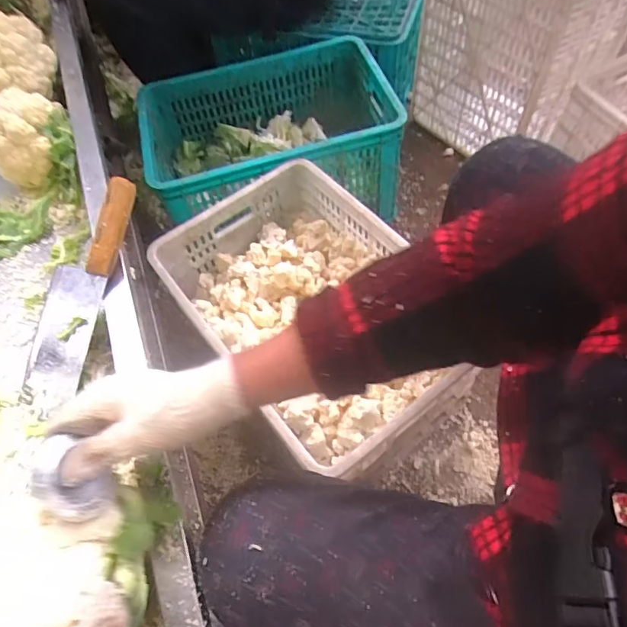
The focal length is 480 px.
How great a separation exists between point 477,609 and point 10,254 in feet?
2.361

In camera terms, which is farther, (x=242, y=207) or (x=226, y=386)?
(x=242, y=207)

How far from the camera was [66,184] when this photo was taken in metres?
0.718

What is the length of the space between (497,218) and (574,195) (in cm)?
7.0

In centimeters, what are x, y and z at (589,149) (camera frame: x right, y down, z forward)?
(63.9, -38.1, 112.4)

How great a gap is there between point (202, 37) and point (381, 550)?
1209mm

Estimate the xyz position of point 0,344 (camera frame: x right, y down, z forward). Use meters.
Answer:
(-0.406, 0.040, 0.619)

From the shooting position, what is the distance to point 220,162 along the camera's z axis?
1247mm

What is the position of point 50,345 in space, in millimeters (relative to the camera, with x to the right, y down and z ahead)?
(-313, 39, 568)

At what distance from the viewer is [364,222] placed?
0.834 meters

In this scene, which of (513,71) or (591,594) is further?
(513,71)

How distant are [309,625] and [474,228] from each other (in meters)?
0.315

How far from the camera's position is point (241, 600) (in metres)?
0.358

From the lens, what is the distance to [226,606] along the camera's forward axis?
364mm

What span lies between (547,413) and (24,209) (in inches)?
30.21

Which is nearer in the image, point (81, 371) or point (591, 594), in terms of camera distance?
point (591, 594)

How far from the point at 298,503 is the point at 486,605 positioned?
159 millimetres

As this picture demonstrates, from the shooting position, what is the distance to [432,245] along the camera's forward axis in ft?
1.180

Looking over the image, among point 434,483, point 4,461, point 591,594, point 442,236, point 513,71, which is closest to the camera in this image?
point 591,594

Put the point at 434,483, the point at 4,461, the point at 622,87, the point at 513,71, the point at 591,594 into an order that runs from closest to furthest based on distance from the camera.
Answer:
the point at 591,594 → the point at 4,461 → the point at 434,483 → the point at 622,87 → the point at 513,71

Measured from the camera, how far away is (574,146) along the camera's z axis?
111.3 centimetres

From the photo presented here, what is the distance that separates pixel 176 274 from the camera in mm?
893

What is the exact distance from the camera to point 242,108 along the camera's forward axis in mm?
1188
